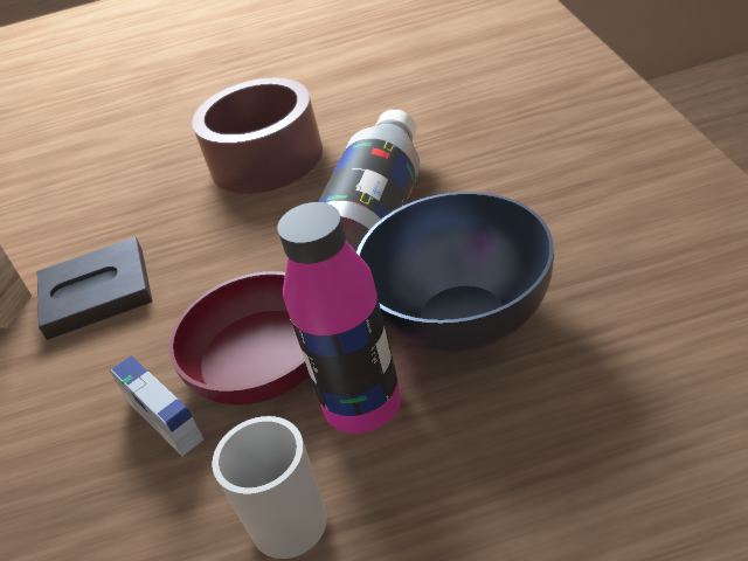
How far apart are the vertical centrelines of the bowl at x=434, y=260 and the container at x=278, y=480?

roughly 16.3 centimeters

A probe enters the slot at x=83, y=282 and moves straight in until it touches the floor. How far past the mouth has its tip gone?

roughly 0.4 centimeters

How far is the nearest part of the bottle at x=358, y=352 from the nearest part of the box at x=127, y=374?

roughly 6.9 centimeters

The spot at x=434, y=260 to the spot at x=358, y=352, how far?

roughly 12.8 centimeters

